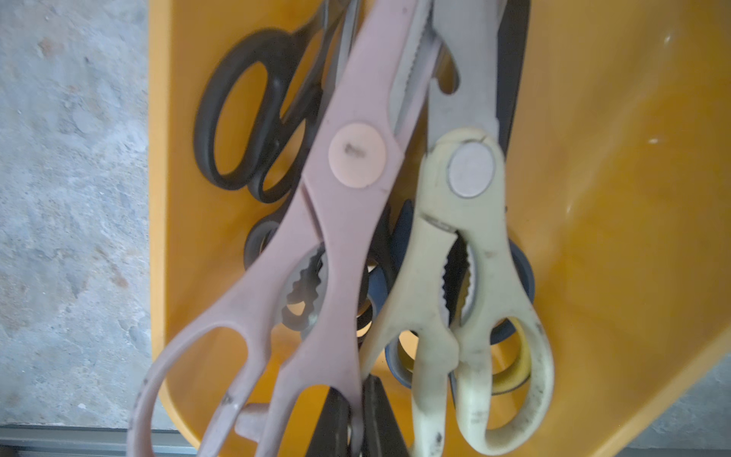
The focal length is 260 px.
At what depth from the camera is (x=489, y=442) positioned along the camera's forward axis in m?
0.105

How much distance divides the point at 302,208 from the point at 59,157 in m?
0.180

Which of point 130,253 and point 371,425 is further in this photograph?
point 130,253

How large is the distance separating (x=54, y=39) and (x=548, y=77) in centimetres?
23.6

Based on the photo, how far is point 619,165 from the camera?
0.107 m

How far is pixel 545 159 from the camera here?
0.117 meters

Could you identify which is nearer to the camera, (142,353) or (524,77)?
(524,77)

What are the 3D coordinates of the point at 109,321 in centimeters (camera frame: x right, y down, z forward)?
(-18.6, 6.0, 19.1)

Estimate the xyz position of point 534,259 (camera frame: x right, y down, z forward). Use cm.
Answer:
(9.0, 1.2, 13.1)

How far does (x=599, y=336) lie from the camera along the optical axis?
99 mm

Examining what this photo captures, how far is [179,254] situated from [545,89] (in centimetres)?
15.6

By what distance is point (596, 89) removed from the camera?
10.5 cm

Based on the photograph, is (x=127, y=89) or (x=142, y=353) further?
(x=142, y=353)

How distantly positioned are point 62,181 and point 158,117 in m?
0.154

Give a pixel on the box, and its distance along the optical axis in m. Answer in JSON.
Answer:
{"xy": [613, 197], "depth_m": 0.106}

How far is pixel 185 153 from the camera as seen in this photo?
0.078 metres

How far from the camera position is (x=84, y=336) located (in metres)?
0.200

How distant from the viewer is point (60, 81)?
0.448 ft
